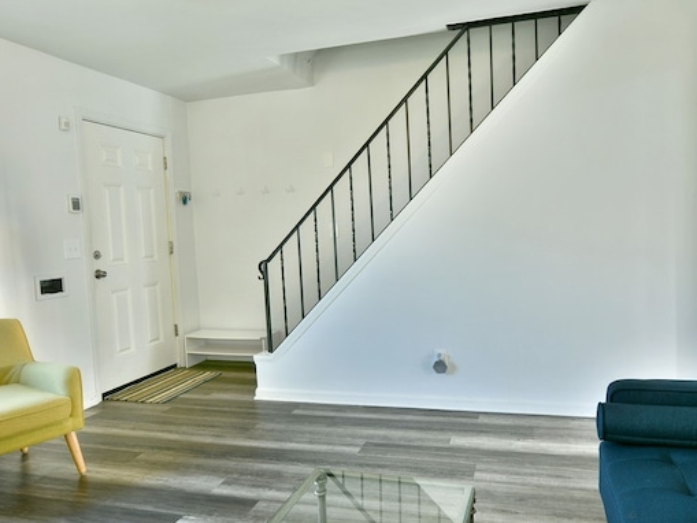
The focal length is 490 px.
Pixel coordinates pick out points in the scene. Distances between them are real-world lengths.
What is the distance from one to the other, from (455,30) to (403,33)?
43 centimetres

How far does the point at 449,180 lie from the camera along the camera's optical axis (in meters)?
3.21

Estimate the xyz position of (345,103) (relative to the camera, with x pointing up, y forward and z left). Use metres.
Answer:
(1.37, 4.29, 0.02)

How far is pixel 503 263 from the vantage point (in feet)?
10.3

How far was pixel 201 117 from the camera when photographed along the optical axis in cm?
477

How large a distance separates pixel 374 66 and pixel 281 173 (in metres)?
1.24

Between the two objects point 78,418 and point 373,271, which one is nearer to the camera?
point 78,418

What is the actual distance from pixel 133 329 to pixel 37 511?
2.03 metres

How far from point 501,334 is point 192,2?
2684mm

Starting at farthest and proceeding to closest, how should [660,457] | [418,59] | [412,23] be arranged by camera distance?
[418,59] > [412,23] > [660,457]

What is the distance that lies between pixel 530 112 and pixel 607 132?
1.54 feet

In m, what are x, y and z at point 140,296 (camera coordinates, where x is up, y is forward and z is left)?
(-0.30, 4.33, 1.76)

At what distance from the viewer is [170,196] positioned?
4.61 m

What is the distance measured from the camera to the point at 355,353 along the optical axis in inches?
139

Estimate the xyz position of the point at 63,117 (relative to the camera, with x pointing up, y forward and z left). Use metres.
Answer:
(1.02, 3.62, 2.00)

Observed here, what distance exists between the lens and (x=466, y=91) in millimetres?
3949

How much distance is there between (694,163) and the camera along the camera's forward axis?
2777 mm

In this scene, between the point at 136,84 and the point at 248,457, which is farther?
the point at 136,84

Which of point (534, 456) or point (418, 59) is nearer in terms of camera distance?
point (534, 456)

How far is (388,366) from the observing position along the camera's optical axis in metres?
3.47

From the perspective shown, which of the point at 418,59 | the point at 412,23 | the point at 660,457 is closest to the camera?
the point at 660,457

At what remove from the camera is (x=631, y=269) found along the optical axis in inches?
115

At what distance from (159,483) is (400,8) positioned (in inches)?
116
